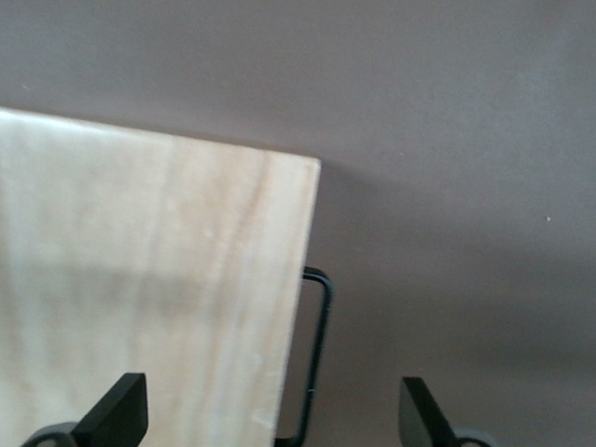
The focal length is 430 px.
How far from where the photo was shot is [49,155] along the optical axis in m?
0.253

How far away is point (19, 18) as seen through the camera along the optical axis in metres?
0.428

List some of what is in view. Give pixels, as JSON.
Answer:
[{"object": "thin black U-shaped handle", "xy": [315, 362]}]

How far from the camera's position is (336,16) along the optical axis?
17.70 inches

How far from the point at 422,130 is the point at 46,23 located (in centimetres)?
40.1

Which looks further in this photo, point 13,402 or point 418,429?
point 13,402

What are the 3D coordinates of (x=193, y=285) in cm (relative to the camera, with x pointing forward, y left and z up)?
(27.3, 6.6, -4.0)

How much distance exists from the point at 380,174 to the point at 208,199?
0.268 m

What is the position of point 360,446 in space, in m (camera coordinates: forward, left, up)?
(0.546, -0.081, -0.290)

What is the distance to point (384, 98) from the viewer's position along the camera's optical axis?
46.9 centimetres

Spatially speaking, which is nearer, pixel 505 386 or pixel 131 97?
pixel 131 97

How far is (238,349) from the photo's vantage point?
0.284m

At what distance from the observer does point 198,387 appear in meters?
0.287

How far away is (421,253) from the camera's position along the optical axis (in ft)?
1.654

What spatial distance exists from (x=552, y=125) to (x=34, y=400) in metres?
0.558

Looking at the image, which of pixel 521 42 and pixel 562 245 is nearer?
pixel 521 42

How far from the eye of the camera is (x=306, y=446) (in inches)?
21.26

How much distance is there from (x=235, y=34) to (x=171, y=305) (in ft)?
0.984
